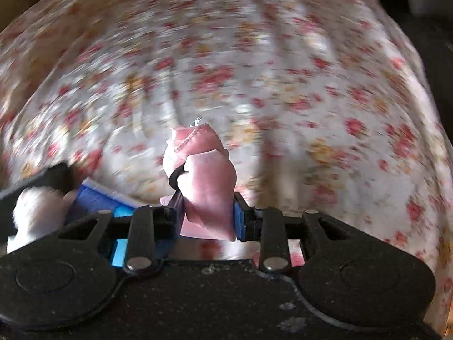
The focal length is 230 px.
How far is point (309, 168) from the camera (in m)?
0.21
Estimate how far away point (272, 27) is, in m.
0.34
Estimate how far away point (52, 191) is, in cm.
18.2
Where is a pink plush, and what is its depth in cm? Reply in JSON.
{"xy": [207, 185], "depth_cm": 11.6}
